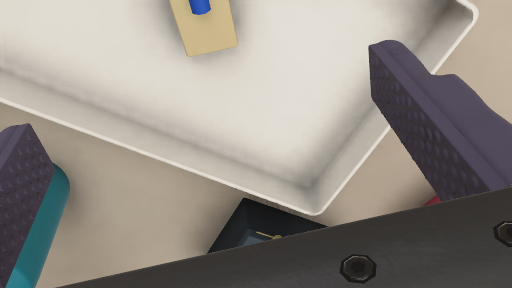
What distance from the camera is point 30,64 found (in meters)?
0.388

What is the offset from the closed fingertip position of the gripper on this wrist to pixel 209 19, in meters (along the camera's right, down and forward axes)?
(-0.019, -0.085, 0.203)

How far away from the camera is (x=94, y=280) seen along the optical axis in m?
0.067

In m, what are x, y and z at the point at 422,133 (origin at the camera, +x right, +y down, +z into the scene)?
(0.041, -0.003, 0.112)

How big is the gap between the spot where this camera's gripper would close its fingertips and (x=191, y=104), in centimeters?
27.9

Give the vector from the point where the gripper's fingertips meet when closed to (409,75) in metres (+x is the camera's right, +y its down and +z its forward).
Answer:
(0.058, -0.007, -0.028)

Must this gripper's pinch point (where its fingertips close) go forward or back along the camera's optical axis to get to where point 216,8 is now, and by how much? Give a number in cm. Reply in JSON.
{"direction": "forward", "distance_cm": 19.7}

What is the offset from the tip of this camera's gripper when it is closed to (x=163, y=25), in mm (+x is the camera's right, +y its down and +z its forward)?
(-61, -88, 230)

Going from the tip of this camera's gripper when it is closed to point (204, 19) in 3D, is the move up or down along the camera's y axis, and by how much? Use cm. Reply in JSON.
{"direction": "up", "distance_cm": 8.5}

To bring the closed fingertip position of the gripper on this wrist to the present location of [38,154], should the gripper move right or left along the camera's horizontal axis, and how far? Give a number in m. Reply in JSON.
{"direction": "left", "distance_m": 0.054}

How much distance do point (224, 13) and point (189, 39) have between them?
3.6 cm

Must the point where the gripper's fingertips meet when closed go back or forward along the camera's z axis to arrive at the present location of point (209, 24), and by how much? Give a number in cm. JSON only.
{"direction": "forward", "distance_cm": 20.6}

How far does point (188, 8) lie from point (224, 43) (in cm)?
4.2

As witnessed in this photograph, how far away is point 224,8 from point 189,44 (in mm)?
42

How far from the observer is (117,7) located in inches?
14.54

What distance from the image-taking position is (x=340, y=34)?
0.402 metres

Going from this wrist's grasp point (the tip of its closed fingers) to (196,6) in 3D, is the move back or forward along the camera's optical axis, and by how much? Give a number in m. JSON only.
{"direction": "forward", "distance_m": 0.187}

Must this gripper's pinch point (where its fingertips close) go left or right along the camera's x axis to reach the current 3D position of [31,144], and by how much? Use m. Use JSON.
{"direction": "left", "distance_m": 0.055}

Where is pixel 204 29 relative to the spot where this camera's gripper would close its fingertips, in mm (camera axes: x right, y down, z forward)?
(-24, -79, 208)

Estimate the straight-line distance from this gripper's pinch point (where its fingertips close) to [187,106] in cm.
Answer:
28.0
